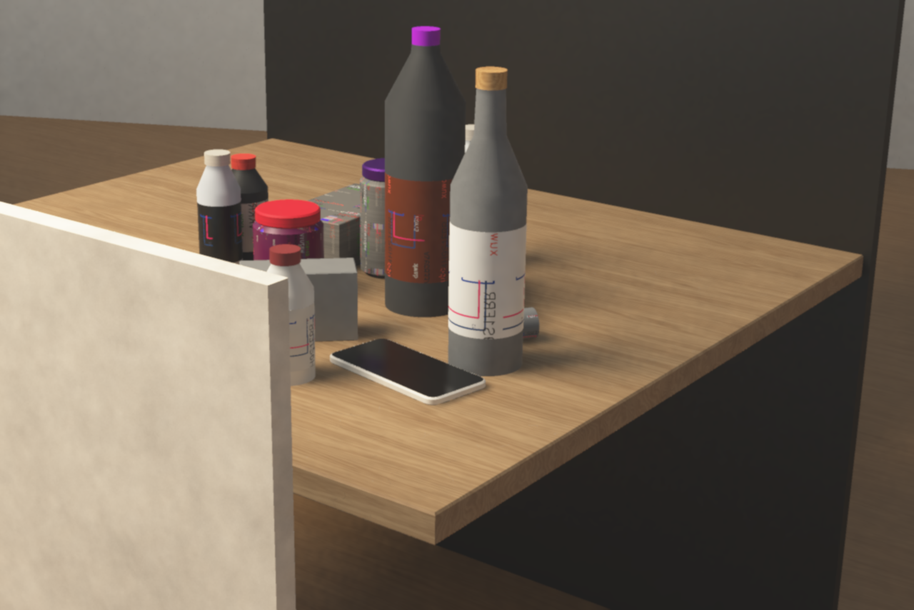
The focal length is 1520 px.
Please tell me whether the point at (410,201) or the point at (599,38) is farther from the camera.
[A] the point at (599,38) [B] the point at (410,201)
[A] the point at (599,38)
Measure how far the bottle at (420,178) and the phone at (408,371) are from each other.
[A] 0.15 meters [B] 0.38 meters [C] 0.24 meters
[C] 0.24 meters
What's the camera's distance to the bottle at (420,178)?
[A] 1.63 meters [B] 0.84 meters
[A] 1.63 meters
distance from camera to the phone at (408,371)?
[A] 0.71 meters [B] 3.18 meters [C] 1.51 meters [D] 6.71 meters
[C] 1.51 meters
